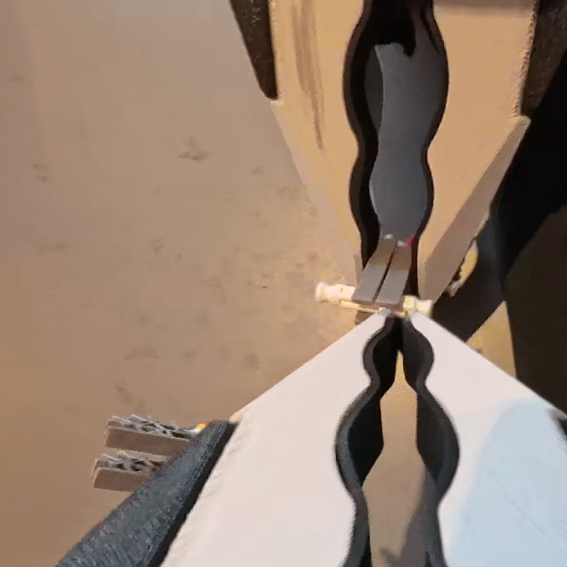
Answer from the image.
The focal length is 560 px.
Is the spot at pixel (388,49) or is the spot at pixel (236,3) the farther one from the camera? The spot at pixel (388,49).
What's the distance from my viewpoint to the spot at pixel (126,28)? About 0.288m.
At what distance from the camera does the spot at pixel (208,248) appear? About 0.256m.
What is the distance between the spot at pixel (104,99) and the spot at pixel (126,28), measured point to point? About 0.032m.
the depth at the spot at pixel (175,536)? About 0.075m.
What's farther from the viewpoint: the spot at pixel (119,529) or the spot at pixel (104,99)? The spot at pixel (104,99).
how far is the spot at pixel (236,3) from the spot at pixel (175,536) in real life About 0.129m.
